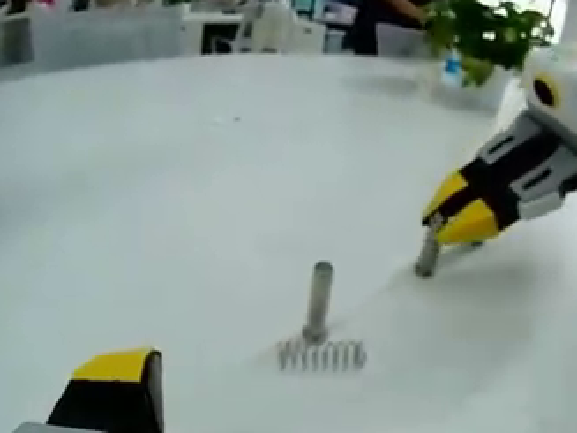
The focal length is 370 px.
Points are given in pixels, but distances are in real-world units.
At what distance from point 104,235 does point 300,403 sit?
221 millimetres

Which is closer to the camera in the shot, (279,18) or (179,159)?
(179,159)

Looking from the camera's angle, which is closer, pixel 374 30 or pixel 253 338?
pixel 253 338

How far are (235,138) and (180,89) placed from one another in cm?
31.5

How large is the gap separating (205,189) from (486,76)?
74.5 centimetres

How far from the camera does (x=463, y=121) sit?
721 mm

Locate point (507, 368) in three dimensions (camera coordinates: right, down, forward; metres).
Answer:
(0.140, 0.107, 0.206)

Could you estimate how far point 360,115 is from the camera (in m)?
0.67

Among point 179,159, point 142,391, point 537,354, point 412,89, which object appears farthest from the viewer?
point 412,89

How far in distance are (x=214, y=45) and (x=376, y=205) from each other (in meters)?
2.90

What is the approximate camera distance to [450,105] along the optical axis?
2.777 feet

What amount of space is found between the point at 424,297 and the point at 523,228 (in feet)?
0.61

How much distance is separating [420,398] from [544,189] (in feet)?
0.54

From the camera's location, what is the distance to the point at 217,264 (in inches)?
11.54

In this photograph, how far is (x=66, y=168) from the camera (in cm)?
40.5

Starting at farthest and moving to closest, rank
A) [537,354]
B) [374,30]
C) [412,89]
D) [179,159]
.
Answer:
[374,30]
[412,89]
[179,159]
[537,354]

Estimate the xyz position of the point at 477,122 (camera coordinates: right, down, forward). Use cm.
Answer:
(40.7, -20.5, 72.3)

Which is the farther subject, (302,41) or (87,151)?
(302,41)

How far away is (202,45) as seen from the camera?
9.146 feet

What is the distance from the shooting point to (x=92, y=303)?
24.1 cm

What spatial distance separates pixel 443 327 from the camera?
242 mm

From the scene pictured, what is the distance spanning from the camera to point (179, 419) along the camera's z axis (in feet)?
0.59

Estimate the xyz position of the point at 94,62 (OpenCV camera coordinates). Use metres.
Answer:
(-0.635, -0.441, 0.986)
